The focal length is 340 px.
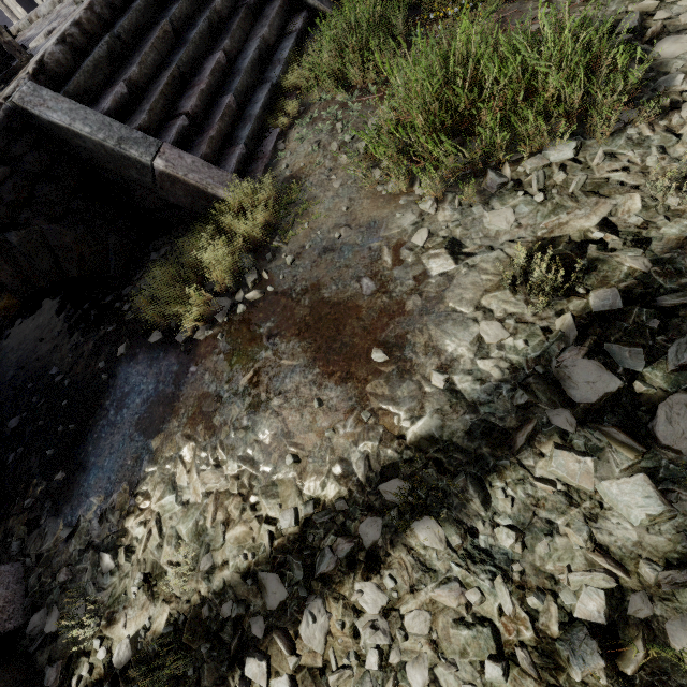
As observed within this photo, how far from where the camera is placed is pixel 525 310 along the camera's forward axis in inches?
83.0

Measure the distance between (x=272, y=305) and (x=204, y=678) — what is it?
245 cm

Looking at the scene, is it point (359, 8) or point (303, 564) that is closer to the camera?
point (303, 564)

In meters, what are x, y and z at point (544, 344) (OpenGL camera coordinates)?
(1.16, 0.00, -1.99)

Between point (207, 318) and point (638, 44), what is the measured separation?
13.6 feet

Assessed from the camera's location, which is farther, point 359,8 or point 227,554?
point 359,8

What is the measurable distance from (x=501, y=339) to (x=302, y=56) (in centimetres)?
504

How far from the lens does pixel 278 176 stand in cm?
379

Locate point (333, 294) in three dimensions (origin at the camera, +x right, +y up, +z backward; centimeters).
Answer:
(-8, 39, -276)

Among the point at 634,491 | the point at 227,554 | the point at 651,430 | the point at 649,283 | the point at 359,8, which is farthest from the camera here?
the point at 359,8

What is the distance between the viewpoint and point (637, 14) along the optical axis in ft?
8.90

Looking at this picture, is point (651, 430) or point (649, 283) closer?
point (651, 430)

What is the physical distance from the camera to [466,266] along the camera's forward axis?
2400mm

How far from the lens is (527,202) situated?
2.43 m

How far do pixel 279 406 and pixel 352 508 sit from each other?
0.88 meters

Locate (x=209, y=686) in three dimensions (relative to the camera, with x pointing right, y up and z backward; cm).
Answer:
(-74, -189, -189)

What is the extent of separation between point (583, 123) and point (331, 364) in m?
2.57

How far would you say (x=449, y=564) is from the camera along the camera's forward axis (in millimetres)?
1716

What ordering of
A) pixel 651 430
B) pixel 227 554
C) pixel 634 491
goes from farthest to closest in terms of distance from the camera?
pixel 227 554, pixel 651 430, pixel 634 491

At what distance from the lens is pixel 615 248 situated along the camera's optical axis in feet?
6.77

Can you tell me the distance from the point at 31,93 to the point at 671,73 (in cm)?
519

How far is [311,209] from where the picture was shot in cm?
332

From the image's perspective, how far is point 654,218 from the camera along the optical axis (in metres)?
2.05
